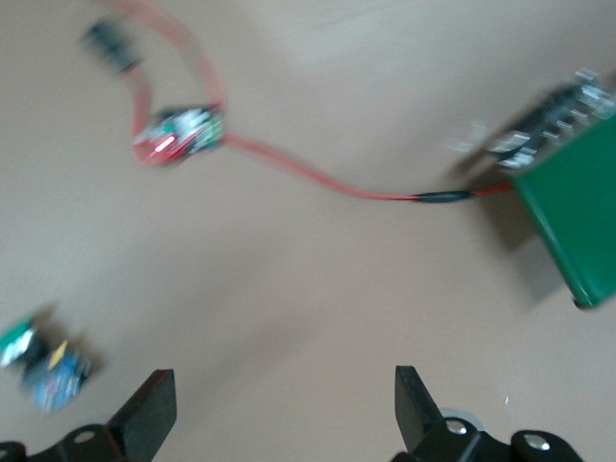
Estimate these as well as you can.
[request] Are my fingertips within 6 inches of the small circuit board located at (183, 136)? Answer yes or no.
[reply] no
